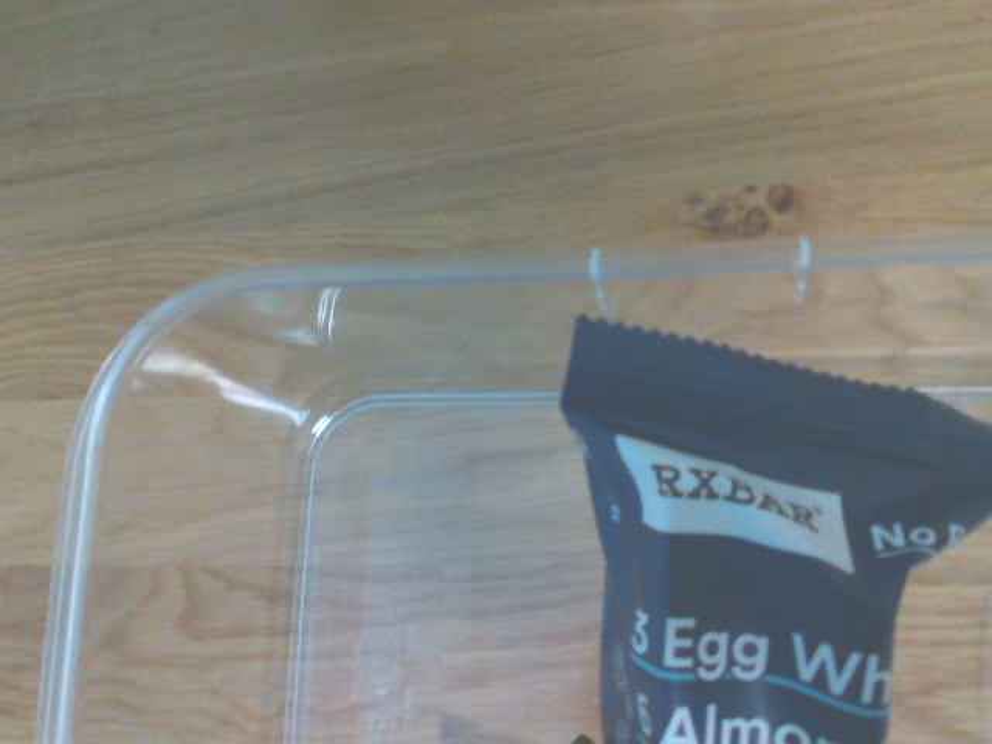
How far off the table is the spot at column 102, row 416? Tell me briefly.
The spot at column 102, row 416 is 7.8 cm above the table.
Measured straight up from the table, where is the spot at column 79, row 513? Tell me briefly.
Relative to the table, the height of the spot at column 79, row 513 is 7.7 cm.
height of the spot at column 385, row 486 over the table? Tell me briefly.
Measured up from the table, the spot at column 385, row 486 is at 0.0 cm.
